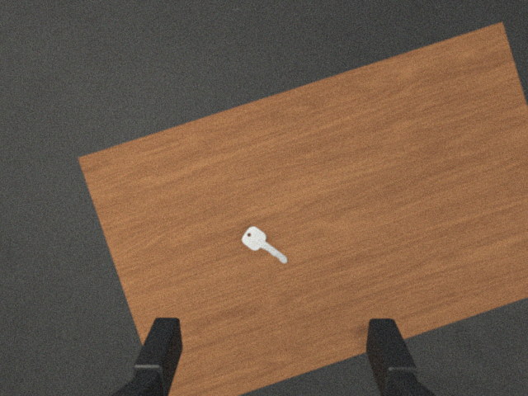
How far off are the gripper fingertips from the key?
A) 130.9 centimetres
B) 39.9 centimetres
C) 72.3 centimetres
D) 22.0 centimetres
D
How far off are the gripper fingertips from the spot at (330, 97)?
A) 27.4 centimetres
B) 17.8 centimetres
A
How far off are the gripper fingertips from the spot at (490, 341)?
A) 34.0 centimetres
B) 69.0 centimetres
A
How far off are the gripper fingertips from the spot at (75, 30)?
A) 35.1 centimetres
B) 68.8 centimetres
C) 17.9 centimetres
A
